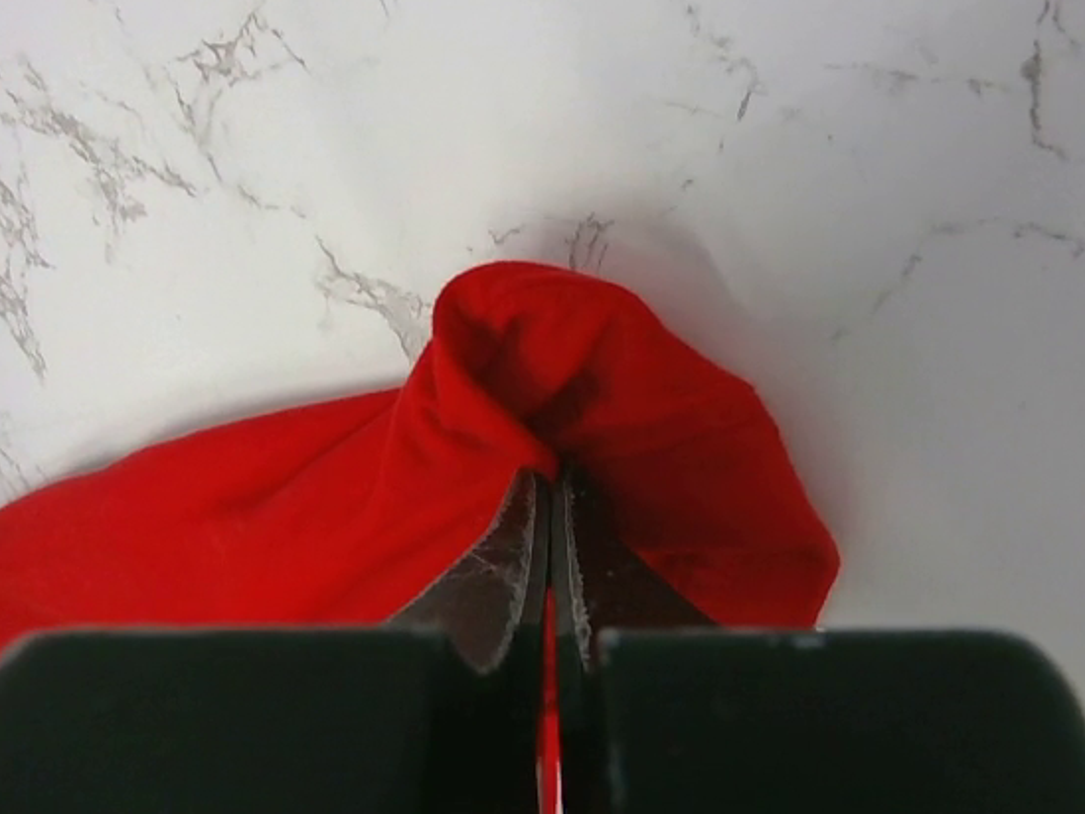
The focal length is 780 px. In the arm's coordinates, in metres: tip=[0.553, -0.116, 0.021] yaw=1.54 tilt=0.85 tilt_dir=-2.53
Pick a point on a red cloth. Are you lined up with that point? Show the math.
Red cloth: at (319, 514)
Going straight down, the gripper lands at: (574, 476)
Gap right in the image ≈ -0.077 m
Gap up in the image ≈ -0.024 m
Image right, in the arm's axes = (cos(yaw), sin(yaw)) = (cos(1.54), sin(1.54)) = (0.031, 1.000)
Image up, in the arm's axes = (-sin(yaw), cos(yaw)) = (-1.000, 0.031)
Move = gap right × image right + gap up × image up = -0.077 × (0.031, 1.000) + (-0.024) × (-1.000, 0.031) = (0.022, -0.078) m
Goal = tip + move = (0.553, -0.116) + (0.022, -0.078) = (0.575, -0.194) m
Length of the move = √(0.022² + (-0.078)²) = 0.081 m
Lined up (within 0.02 m)? 0.081 ≥ 0.02, so no
